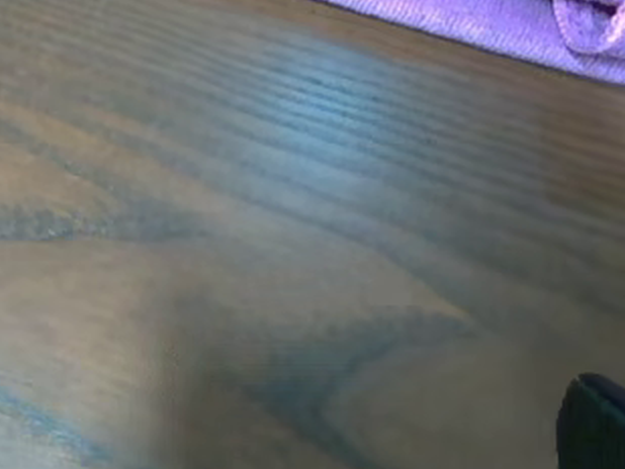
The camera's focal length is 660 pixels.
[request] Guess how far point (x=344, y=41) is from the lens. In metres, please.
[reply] about 0.213 m
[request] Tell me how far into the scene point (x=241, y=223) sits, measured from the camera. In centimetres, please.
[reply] about 18.6 cm
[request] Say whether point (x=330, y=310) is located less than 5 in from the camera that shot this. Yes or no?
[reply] no
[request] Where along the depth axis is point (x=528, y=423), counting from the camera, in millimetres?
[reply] about 179 mm
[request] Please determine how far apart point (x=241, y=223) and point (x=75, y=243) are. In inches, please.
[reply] about 1.8 in
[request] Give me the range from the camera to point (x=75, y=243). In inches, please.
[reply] about 6.9 in
